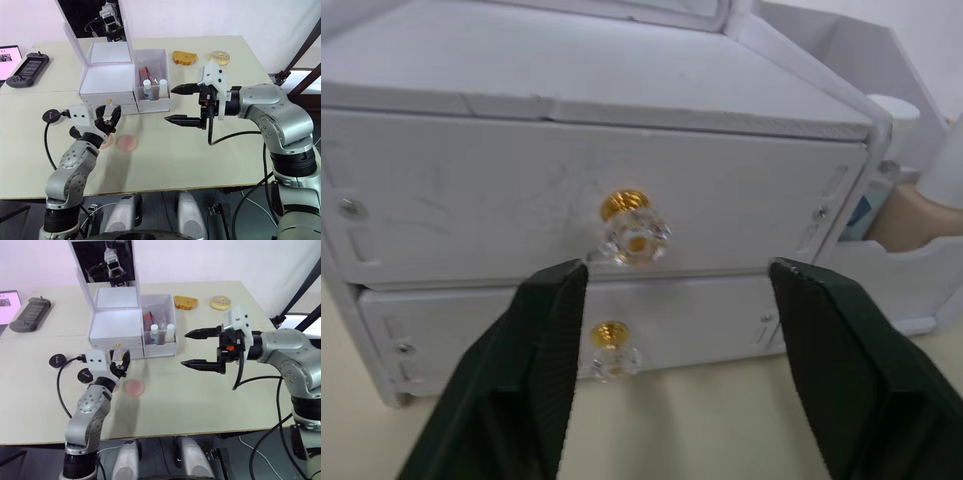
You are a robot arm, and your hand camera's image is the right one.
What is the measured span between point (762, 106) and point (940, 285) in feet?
0.509

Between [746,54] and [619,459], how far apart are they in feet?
0.576

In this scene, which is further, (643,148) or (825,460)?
(643,148)

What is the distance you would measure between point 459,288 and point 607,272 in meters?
0.045

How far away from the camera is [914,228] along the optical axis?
0.618ft

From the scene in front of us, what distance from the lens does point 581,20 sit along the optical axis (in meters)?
0.184

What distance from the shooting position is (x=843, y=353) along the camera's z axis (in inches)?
2.55

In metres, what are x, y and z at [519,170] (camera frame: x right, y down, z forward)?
(-0.030, -0.016, 0.100)

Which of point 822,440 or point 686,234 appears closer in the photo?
point 822,440

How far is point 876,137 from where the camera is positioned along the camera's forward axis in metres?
0.123

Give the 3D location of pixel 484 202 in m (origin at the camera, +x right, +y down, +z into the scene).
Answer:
(-0.040, -0.008, 0.103)

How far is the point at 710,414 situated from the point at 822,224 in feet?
0.290

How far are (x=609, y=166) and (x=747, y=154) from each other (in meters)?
0.040

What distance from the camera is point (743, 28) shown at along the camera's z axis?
0.199m

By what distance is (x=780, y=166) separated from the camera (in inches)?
4.65

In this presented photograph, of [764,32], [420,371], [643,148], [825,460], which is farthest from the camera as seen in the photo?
[764,32]

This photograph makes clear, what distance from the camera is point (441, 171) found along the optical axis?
9.6 centimetres

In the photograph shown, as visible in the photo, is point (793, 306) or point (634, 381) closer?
point (793, 306)

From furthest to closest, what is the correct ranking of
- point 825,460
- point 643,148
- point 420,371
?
point 420,371
point 643,148
point 825,460

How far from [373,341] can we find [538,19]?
14.2 cm

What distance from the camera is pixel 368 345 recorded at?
12.4cm

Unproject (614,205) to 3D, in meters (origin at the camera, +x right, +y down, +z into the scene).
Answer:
(-0.007, -0.008, 0.109)

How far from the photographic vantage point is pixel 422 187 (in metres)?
0.097
